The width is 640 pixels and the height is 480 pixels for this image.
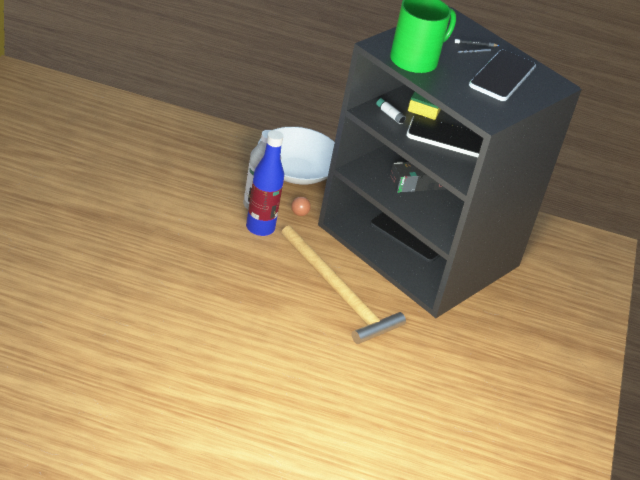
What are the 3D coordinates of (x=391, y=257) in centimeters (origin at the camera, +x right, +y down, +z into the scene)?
(14.3, 3.5, 249.5)

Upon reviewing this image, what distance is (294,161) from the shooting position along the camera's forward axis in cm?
269.9

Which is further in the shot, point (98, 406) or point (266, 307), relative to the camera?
point (266, 307)

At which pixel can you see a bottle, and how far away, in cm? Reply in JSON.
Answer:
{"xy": [266, 188], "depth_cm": 242.4}

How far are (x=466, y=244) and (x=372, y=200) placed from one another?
21.5 cm

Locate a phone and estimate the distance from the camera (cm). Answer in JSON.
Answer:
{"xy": [502, 75], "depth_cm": 225.2}

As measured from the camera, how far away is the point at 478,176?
2.173m

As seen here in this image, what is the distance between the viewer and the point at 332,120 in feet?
13.372

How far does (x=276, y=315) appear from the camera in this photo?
2.338 m

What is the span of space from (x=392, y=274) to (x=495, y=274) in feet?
0.692

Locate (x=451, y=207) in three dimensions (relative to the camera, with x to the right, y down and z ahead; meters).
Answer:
(0.255, -0.063, 2.416)

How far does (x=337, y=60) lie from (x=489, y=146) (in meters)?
2.281

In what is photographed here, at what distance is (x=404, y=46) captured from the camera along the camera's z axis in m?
2.207

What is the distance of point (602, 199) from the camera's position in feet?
13.055

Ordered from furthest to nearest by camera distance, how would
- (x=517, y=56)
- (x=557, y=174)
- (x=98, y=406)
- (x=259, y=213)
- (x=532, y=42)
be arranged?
(x=532, y=42) → (x=557, y=174) → (x=259, y=213) → (x=517, y=56) → (x=98, y=406)

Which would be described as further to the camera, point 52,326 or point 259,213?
point 259,213

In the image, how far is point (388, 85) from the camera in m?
2.415

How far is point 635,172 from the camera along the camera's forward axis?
4.122m

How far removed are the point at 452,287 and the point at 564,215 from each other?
63.24 inches
